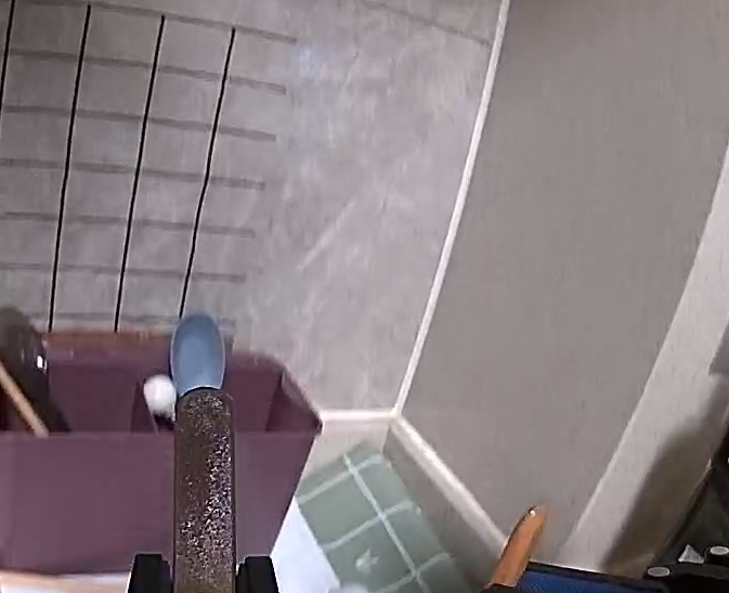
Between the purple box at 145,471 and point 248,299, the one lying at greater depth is point 248,299.
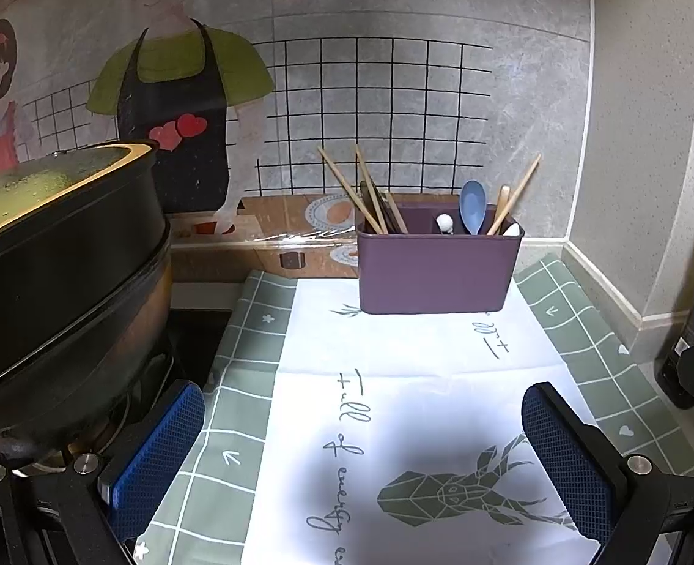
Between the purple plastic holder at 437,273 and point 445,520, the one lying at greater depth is the purple plastic holder at 437,273.
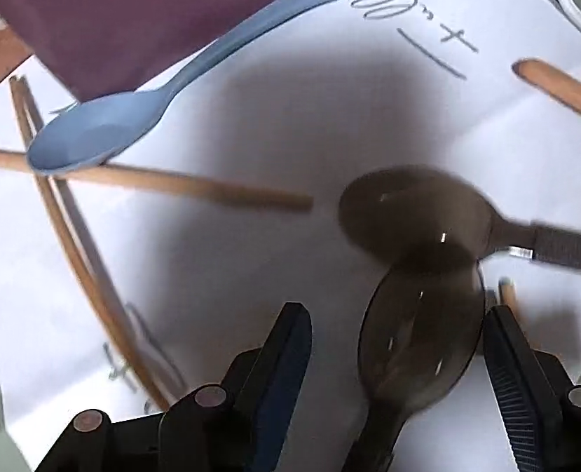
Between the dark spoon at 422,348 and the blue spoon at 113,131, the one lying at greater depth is the blue spoon.
